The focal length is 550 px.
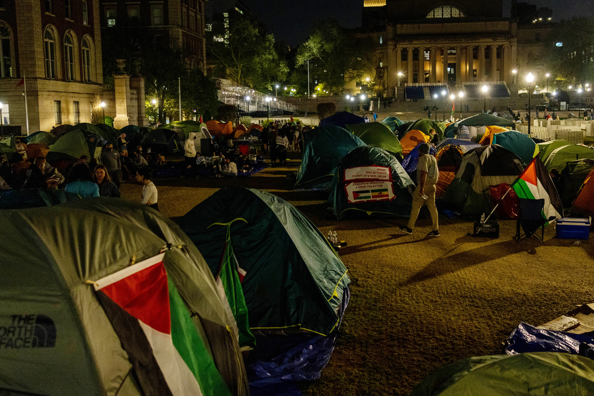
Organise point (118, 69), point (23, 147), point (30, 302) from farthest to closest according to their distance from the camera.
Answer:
1. point (118, 69)
2. point (23, 147)
3. point (30, 302)

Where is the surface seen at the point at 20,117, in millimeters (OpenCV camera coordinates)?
(-17430, -5142, 35598)

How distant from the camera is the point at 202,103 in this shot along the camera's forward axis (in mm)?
47591

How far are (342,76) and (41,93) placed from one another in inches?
1619

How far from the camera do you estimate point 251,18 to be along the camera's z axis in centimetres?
6537

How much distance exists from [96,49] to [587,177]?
39009 mm

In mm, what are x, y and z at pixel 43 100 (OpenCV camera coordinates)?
(-16082, -6251, 35662)

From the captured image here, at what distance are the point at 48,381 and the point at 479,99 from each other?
219 feet

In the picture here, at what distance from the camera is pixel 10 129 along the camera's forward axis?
3206cm

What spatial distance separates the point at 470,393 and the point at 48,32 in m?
39.9

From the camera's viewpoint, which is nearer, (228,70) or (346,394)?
(346,394)

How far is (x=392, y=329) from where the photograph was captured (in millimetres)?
6223

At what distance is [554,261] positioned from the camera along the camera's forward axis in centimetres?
858

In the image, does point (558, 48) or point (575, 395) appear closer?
point (575, 395)

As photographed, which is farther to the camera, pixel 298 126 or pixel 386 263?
pixel 298 126

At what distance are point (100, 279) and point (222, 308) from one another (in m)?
1.27

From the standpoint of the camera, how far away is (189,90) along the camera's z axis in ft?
152

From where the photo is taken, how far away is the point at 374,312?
675 centimetres

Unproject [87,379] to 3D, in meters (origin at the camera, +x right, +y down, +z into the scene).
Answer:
(-1.24, 1.08, 3.39)

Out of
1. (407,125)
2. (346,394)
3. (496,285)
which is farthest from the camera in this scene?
(407,125)

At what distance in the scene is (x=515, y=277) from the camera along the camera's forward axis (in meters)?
7.85

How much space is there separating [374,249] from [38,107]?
105 ft

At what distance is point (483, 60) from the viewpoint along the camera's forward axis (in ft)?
241
